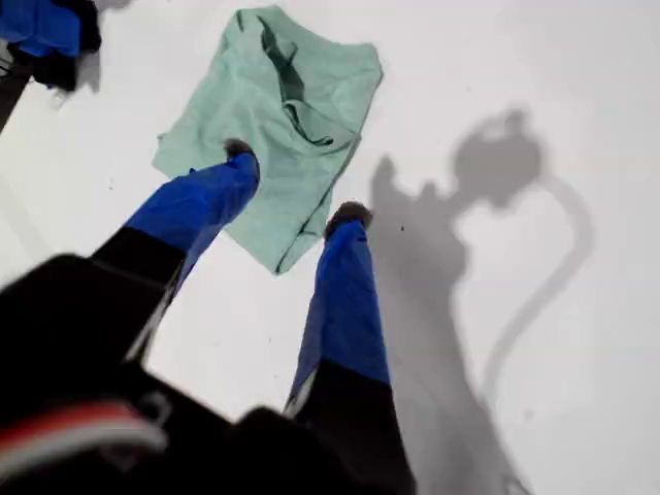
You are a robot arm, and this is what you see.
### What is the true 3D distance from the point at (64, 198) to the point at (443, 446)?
roughly 42.3 cm

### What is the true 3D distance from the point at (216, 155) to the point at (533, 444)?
roughly 32.1 cm

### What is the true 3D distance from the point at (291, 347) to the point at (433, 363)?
roughly 11.0 cm

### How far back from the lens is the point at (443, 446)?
roughly 34.0 cm

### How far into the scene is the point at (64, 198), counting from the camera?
roughly 51.1 cm

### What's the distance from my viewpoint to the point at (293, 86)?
roughly 40.4 cm

